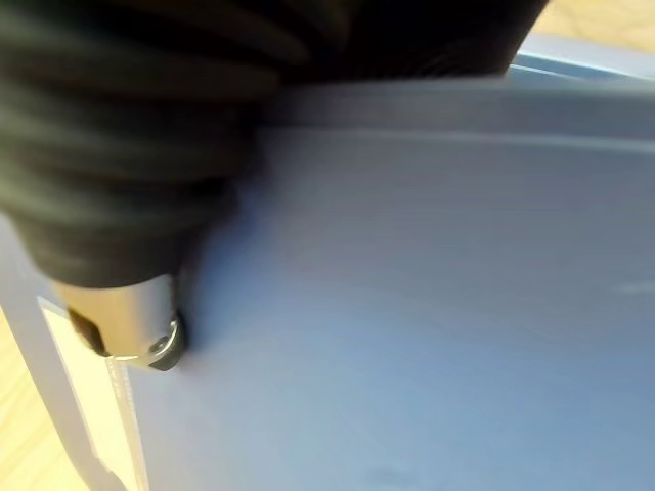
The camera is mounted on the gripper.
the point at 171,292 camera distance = 92 mm
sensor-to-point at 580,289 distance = 62 mm
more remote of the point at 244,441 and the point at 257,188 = The point at 244,441
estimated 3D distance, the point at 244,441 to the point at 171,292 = 72 mm
